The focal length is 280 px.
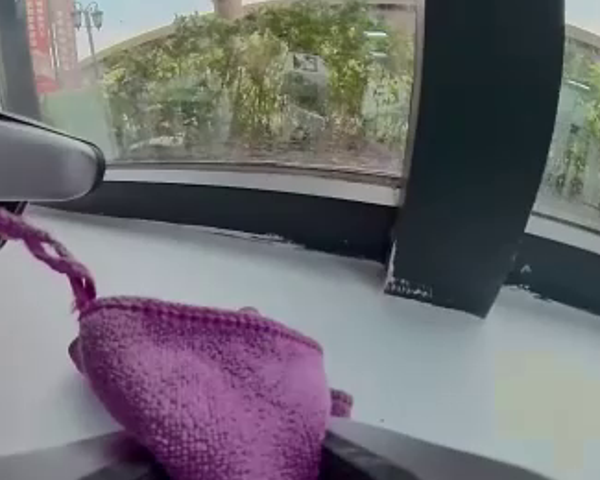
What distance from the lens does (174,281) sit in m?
0.206

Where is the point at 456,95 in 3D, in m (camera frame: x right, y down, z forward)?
(0.083, -0.076, 0.134)

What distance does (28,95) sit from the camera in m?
0.424

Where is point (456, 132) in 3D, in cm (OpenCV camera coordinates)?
(8.5, -5.9, 14.2)

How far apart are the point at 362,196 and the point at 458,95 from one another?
112mm

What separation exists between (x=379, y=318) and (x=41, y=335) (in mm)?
240

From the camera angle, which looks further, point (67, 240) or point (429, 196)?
point (67, 240)

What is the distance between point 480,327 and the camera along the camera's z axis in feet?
0.558

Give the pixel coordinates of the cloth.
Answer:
(220,394)

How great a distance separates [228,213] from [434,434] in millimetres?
236

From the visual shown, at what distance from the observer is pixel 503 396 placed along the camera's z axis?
0.124 m

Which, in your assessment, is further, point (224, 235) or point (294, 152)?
point (294, 152)

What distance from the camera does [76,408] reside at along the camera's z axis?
0.102 metres

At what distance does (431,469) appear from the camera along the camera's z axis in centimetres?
5.2

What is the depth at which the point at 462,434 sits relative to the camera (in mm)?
106

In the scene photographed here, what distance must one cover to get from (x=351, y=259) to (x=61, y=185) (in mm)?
208

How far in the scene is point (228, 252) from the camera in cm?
24.5

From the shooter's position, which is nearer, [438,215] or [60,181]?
[60,181]
